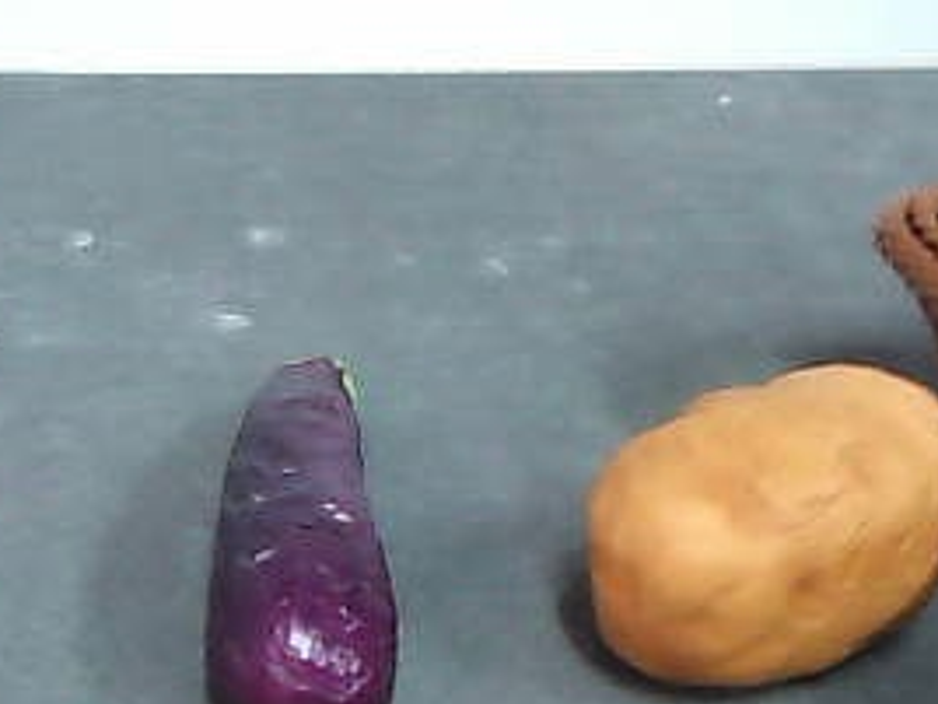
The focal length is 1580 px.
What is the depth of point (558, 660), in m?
0.360
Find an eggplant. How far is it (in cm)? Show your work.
Position in the image: (302, 614)
Opposite edges: (215, 560), (383, 560)
Size in the image = 383 - 215 = 168 px
True size ~ 3.5 cm
Depth = focal length * true size / size in the image = 1580 * 3.5 / 168 = 32.9 cm
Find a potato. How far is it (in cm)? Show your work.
Position in the image: (768, 527)
Opposite edges: (750, 387), (808, 675)
Size in the image = sqrt((808 - 750)**2 + (675 - 387)**2) = 294 px
True size ~ 6.3 cm
Depth = focal length * true size / size in the image = 1580 * 6.3 / 294 = 33.9 cm
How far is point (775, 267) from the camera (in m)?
0.551
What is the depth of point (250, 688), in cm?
31.0
